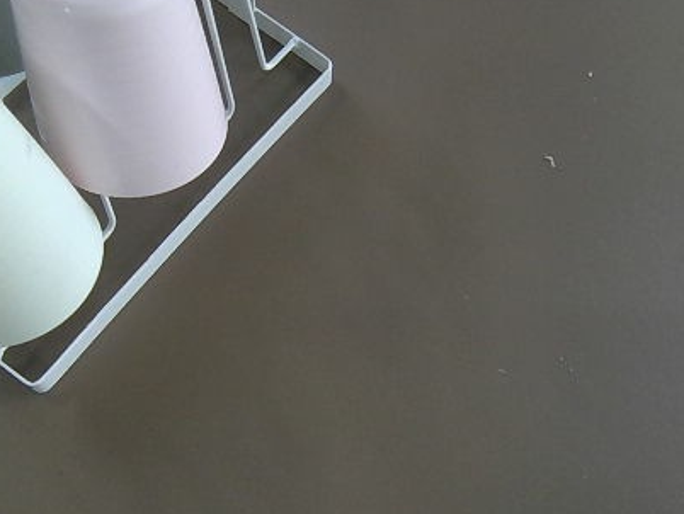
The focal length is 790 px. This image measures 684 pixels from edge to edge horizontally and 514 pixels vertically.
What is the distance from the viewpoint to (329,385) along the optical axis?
0.383 m

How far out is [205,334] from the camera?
390 mm

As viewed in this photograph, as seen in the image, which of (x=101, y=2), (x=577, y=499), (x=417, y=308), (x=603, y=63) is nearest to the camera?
(x=101, y=2)

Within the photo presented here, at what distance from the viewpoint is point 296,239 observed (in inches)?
16.26

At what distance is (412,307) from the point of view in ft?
1.317

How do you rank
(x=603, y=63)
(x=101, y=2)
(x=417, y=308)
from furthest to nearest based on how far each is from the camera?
(x=603, y=63)
(x=417, y=308)
(x=101, y=2)

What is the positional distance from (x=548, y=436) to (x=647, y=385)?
0.059 m

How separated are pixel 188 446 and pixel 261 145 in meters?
0.160

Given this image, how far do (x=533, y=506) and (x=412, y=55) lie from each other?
0.257 m

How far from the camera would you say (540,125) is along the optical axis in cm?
44.7

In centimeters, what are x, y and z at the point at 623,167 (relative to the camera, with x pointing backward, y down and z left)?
(-43.9, -4.9, -15.6)

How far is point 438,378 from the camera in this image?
38.7 cm

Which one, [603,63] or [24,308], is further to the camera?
[603,63]

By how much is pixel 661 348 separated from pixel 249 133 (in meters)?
0.244

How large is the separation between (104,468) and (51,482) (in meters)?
0.024

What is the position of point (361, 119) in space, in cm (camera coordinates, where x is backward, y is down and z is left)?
(-44.3, -7.5, -1.1)

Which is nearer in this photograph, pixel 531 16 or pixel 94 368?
pixel 94 368

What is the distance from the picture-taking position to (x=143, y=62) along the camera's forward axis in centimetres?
28.0

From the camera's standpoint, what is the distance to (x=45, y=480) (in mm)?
359

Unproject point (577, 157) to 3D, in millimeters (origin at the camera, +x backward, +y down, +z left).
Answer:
(-440, -55, -130)

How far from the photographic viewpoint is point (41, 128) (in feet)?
0.999

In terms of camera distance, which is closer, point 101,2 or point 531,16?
point 101,2

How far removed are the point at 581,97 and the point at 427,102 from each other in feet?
0.290
